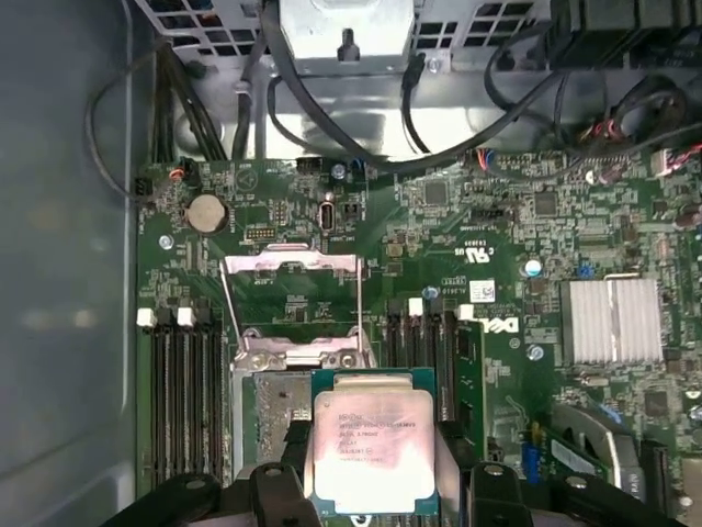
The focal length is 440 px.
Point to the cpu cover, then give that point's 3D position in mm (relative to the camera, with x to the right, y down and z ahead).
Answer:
(291, 261), at (-30, -4, 231)

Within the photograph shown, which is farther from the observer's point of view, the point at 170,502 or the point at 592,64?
the point at 592,64

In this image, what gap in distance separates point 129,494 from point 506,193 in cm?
25.3

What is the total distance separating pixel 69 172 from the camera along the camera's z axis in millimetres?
184

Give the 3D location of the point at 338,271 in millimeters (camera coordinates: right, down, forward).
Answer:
(-5, 2, 231)

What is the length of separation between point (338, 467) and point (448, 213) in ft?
0.46

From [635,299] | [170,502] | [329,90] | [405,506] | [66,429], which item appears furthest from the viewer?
[329,90]

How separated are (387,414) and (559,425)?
0.311 feet

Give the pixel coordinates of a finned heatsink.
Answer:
(609, 320)

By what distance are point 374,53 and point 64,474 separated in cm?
20.7

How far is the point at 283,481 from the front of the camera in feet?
0.34

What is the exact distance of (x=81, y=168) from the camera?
0.630ft

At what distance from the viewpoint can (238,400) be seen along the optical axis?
22.6 cm

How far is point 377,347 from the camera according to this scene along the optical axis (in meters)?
0.23

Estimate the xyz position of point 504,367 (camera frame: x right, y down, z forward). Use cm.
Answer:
(8.1, 5.1, 22.6)

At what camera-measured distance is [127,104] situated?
0.760ft

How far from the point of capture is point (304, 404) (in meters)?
0.22

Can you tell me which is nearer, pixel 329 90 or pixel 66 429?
pixel 66 429

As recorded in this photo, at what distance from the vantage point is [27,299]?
0.520 ft
